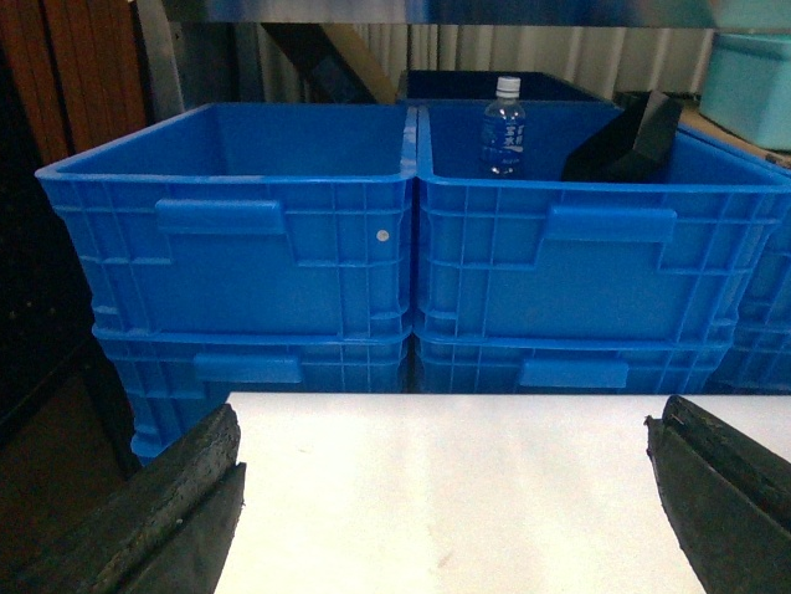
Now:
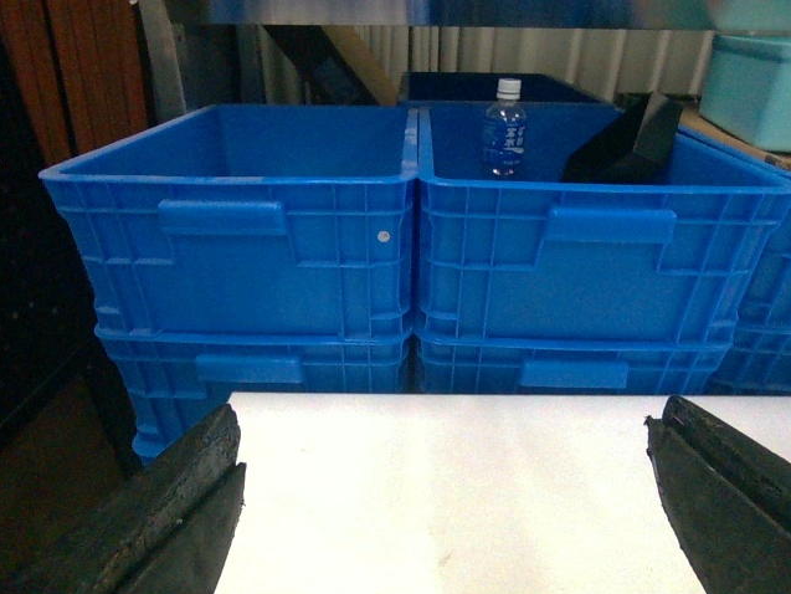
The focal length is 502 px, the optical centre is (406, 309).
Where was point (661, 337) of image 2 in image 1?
[661, 336]
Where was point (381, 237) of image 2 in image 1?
[380, 237]
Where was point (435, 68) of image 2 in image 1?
[434, 67]
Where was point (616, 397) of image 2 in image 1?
[616, 396]
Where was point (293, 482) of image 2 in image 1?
[292, 483]
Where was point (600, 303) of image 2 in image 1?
[600, 303]
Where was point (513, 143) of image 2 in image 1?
[512, 142]
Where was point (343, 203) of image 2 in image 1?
[341, 202]
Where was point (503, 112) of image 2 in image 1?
[502, 110]
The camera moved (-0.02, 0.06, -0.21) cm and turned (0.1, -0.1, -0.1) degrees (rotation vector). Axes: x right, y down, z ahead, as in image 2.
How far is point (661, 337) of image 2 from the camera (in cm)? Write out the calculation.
Match in image 1: (661, 336)
Lens distortion: small
Corrected for the turn = (661, 336) rotated by (-0.1, 0.1, 0.1) degrees = (662, 337)
Shift in x = 662 − 661 = 1 px, too small to triangulate
Depth ≈ 48.0 cm
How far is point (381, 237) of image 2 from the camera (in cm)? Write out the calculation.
Match in image 1: (380, 237)
Lens distortion: small
Corrected for the turn = (380, 237) rotated by (-0.1, 0.1, 0.1) degrees = (381, 238)
Shift in y = 238 − 237 = 1 px, too small to triangulate
Depth ≈ 42.8 cm
